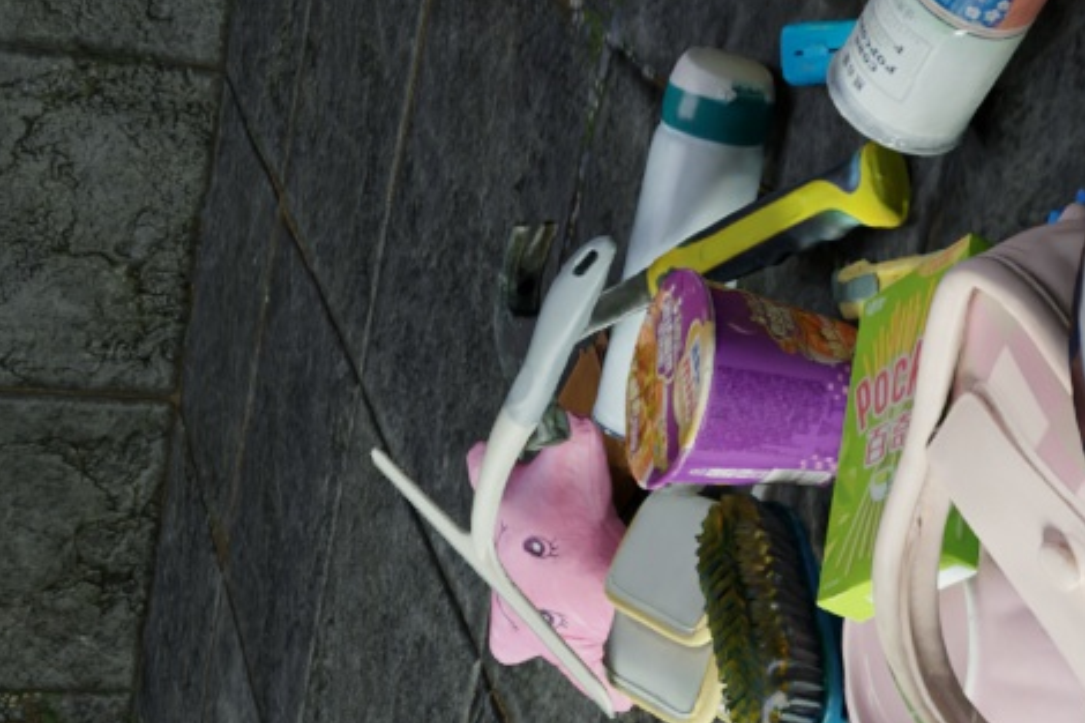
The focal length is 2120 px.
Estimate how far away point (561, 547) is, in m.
1.279
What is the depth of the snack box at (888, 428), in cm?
92.0
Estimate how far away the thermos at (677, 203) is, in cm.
120.7
